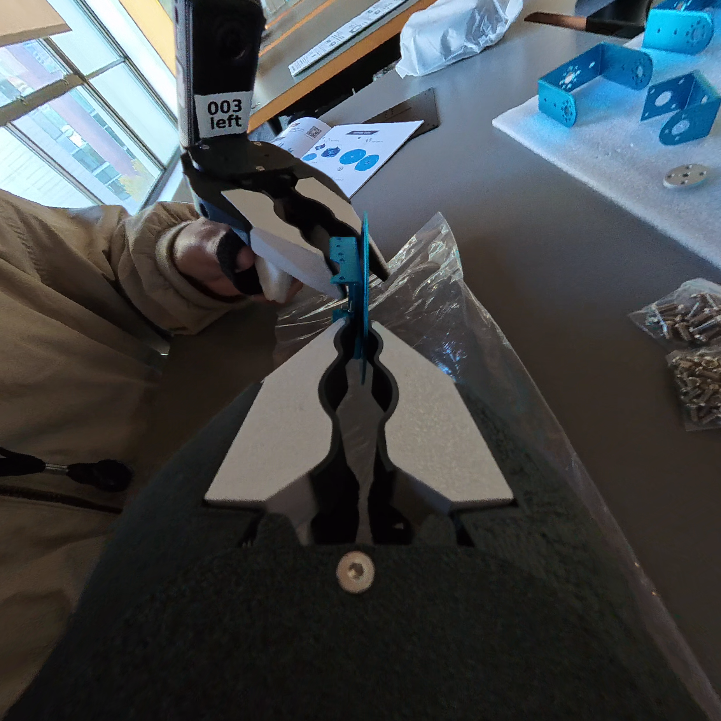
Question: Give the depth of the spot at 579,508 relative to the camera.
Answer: 2.5 inches

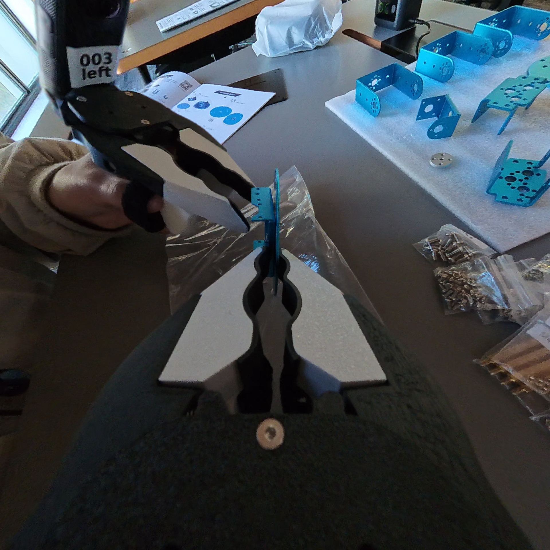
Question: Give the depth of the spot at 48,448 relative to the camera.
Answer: 7.5 inches

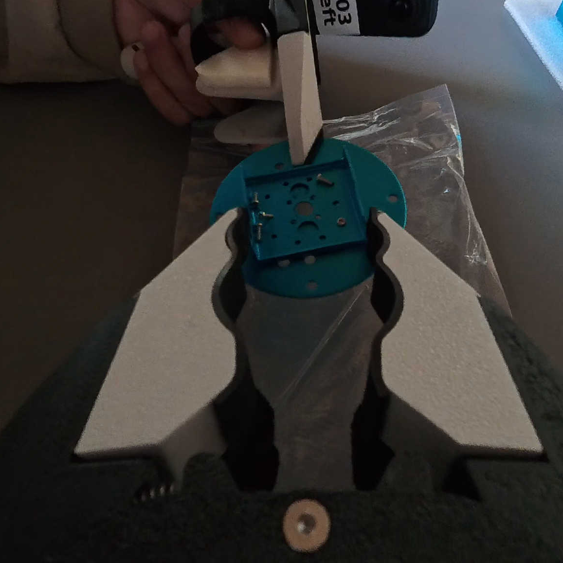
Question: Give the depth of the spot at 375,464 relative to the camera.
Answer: 6.7 inches

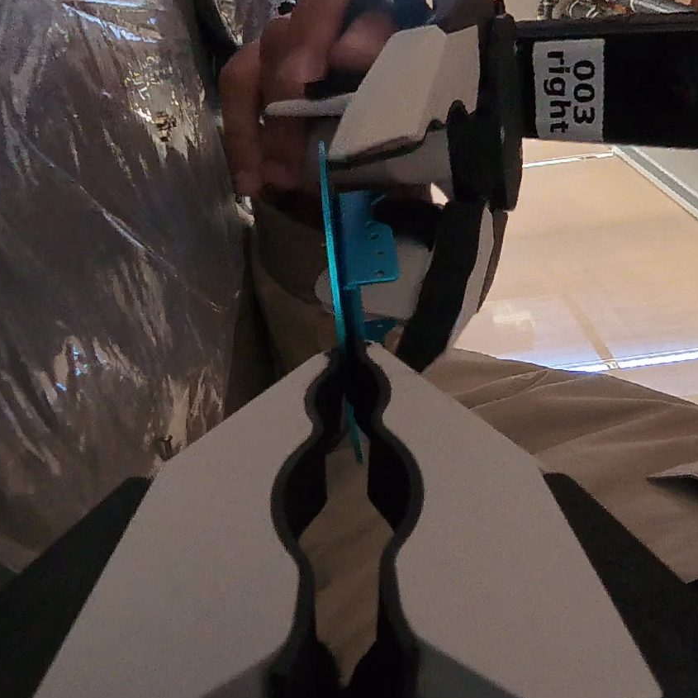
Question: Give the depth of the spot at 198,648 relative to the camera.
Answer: 2.7 inches

